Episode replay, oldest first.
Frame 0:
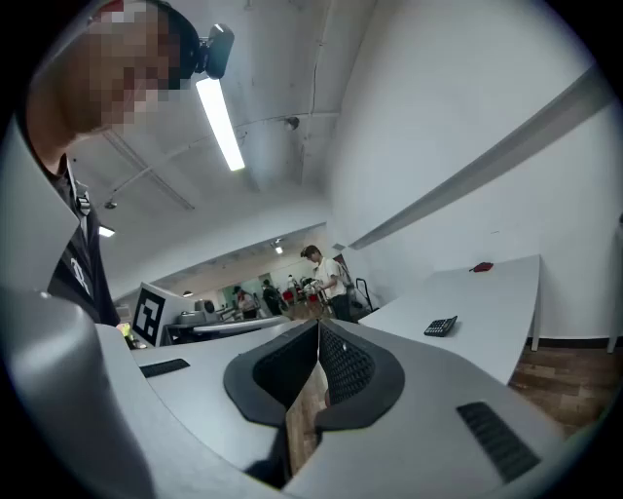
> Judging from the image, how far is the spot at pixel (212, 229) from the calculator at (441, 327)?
2.99 m
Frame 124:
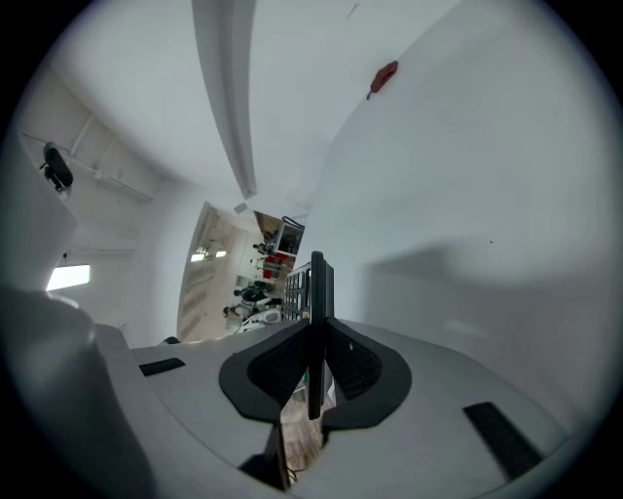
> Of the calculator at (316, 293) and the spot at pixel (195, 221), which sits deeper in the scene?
The spot at pixel (195, 221) sits farther back.
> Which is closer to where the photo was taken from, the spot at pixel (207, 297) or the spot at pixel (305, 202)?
The nearer one is the spot at pixel (305, 202).
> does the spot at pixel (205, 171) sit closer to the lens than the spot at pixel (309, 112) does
no
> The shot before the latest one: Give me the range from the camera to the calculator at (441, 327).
I'd estimate 0.44 m.
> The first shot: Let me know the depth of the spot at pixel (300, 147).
1.92 m.
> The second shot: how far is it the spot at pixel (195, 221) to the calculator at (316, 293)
The distance is about 2.30 m.
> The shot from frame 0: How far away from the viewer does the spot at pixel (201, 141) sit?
About 1.24 m from the camera.
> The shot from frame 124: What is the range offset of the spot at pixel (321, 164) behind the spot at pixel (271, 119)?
My estimate is 0.35 m.
